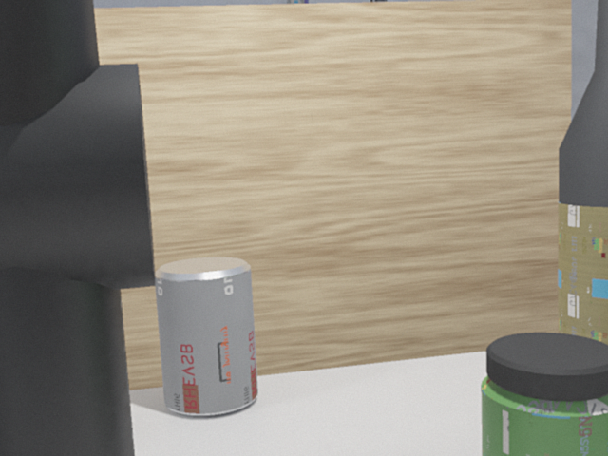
**Tell me which of the jar at <553, 397> and the can at <206, 336> sits nearer to the lens.**
The jar.

**The surface at <167, 109> is how far from the camera in mm?**
877 millimeters.

**Which is more close to camera, the surface at <3, 427> or the surface at <525, 366>?**
The surface at <3, 427>.

**Find the distance between the surface at <139, 247> and the camera. Report lengths in mm.**
245 millimeters.

**From the camera, how far is the surface at <33, 407> in mm?**
247 millimeters.

**Given 100 millimeters, is the surface at <86, 327> nearer the camera than that?**
No.

**Please report the distance between the lens and the surface at <89, 64>. Report lengths in mm.**
250 millimeters.

